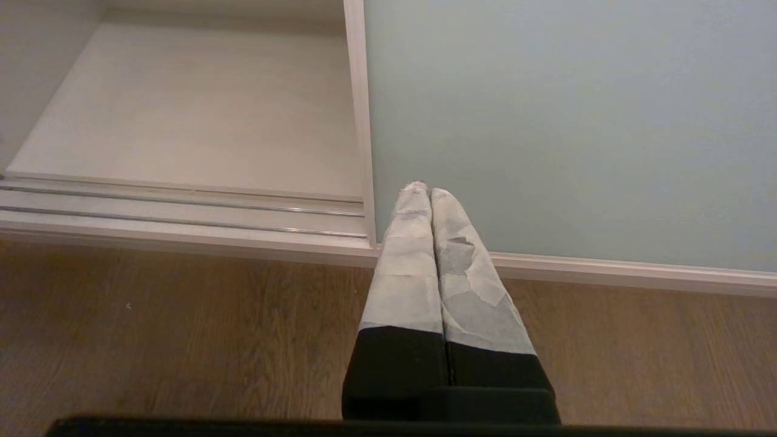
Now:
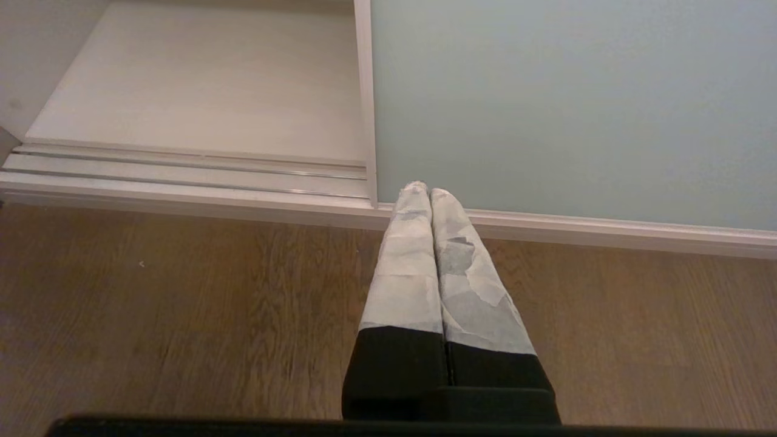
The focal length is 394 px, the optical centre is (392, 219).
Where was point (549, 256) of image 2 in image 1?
[557, 296]
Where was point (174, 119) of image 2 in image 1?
[163, 150]
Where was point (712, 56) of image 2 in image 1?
[746, 115]
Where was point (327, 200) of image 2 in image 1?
[323, 239]
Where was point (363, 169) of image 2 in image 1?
[360, 204]
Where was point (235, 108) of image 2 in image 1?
[227, 138]
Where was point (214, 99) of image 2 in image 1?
[205, 128]
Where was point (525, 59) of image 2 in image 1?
[537, 117]
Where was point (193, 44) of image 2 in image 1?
[184, 68]
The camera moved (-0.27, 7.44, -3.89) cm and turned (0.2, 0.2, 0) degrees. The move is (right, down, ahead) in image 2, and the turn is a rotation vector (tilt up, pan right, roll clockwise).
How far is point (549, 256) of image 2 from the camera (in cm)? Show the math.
Match in image 1: (557, 296)
Lens distortion: small
Corrected for the turn = (557, 296) rotated by (-0.2, -0.2, 0) degrees = (555, 297)
Disparity in y = 297 − 256 = 41 px
Pixels from centre = 297 − 219 = 78 px
Depth = (focal length × move down − pixels from centre × move ahead) ÷ disparity = (394 × 7.44 − 78 × (-3.89)) ÷ 41 = (2931.36 − (-303.42)) ÷ 41 = 3234.78 ÷ 41 = 78.9 cm
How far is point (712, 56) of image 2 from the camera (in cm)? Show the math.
Match in image 1: (746, 115)
Lens distortion: small
Corrected for the turn = (746, 115) rotated by (-0.2, -0.2, 0) degrees = (743, 117)
Disparity in y = 117 − 56 = 61 px
Pixels from centre = 117 − 219 = -102 px
Depth = (focal length × move down − pixels from centre × move ahead) ÷ disparity = (394 × 7.44 − (-102) × (-3.89)) ÷ 61 = (2931.36 − 396.78) ÷ 61 = 2534.58 ÷ 61 = 41.6 cm
